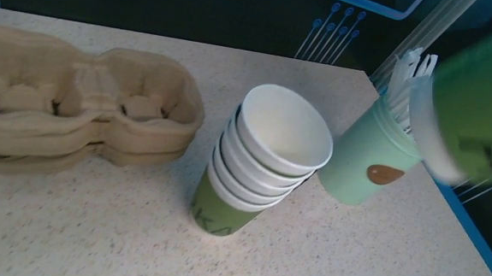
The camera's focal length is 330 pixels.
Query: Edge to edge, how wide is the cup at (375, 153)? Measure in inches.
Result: 3.8in
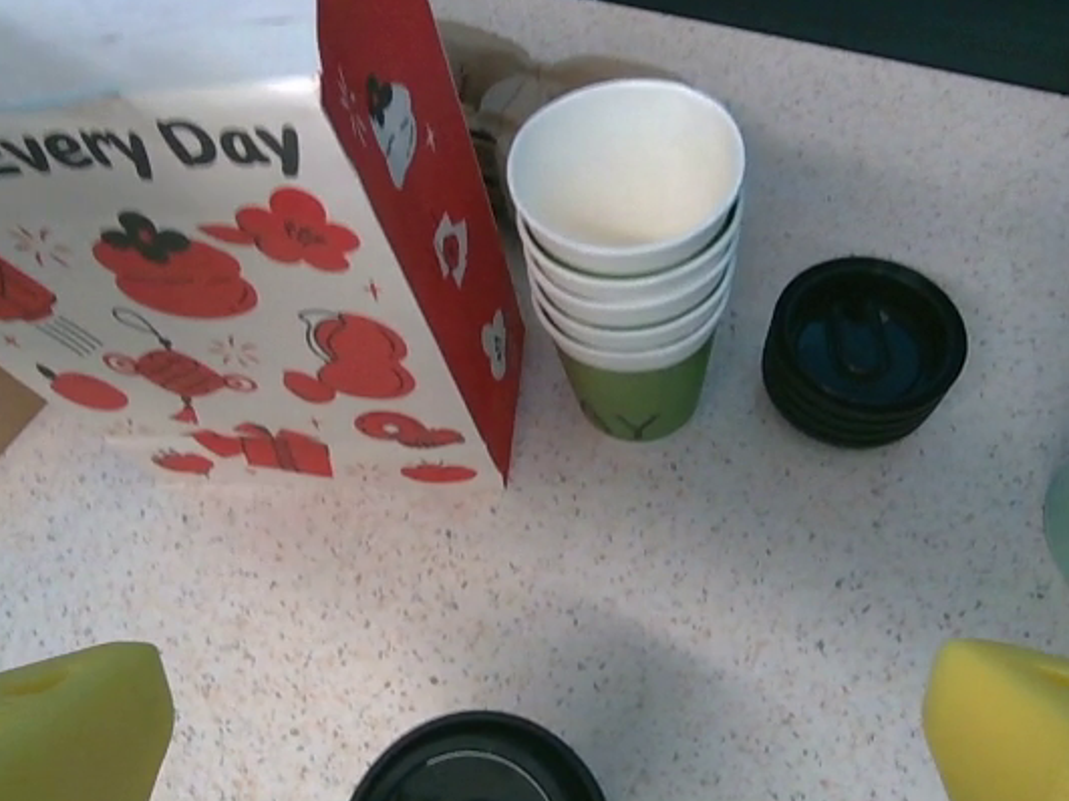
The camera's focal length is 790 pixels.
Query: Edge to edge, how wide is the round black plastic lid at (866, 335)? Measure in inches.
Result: 3.6in
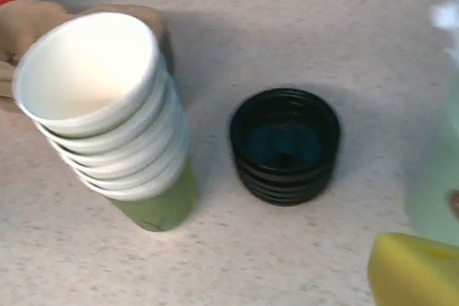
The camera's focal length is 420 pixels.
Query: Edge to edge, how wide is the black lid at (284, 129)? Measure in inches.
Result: 3.2in
